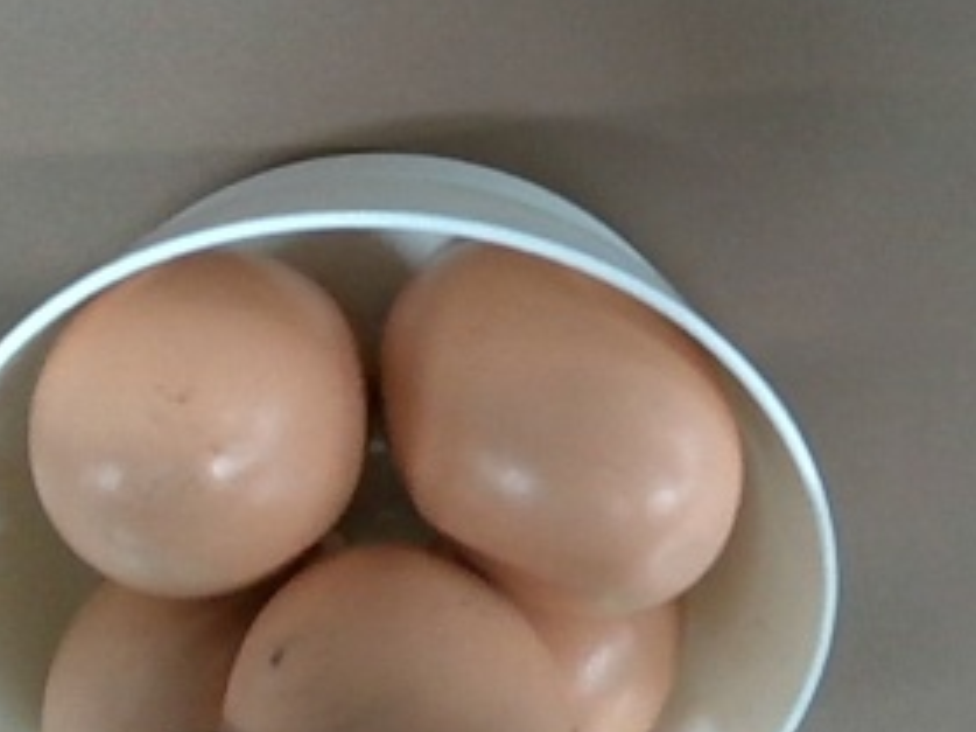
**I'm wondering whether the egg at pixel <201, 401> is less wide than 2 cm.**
Nope.

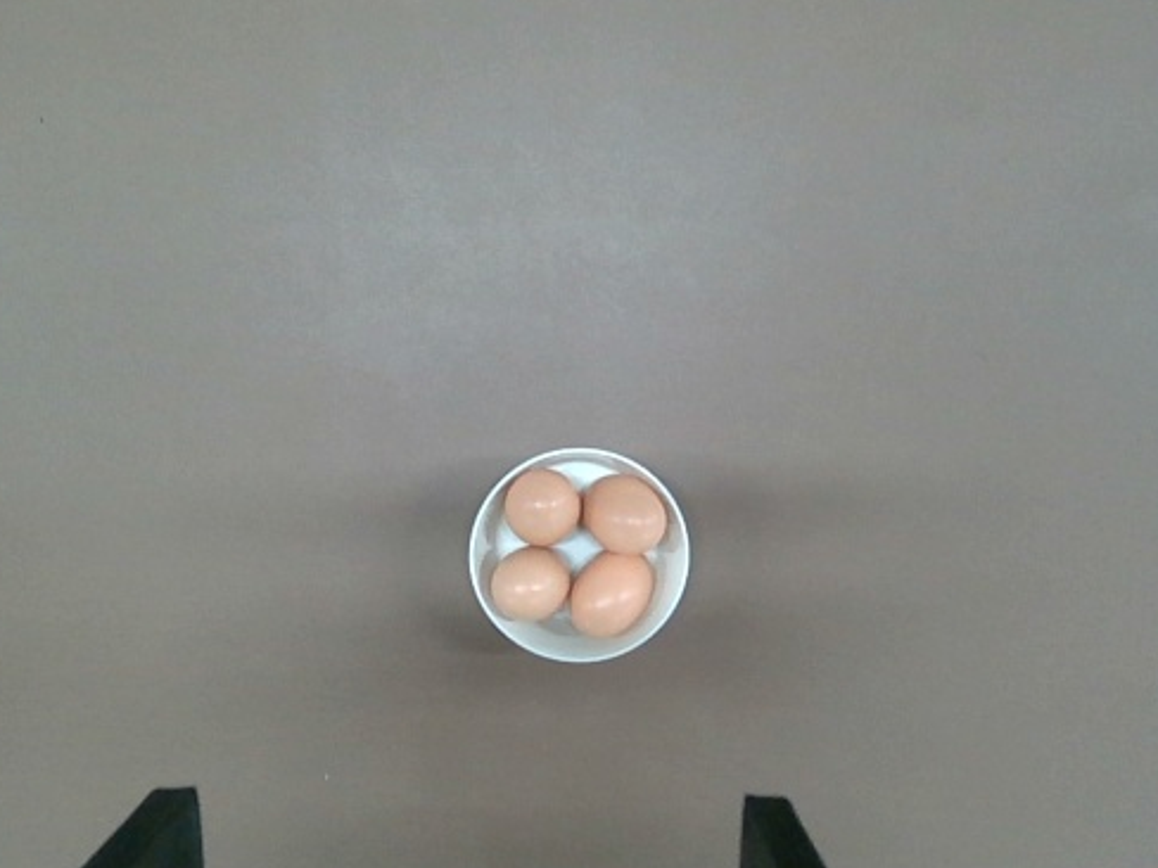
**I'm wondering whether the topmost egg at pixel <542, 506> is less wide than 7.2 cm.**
Yep.

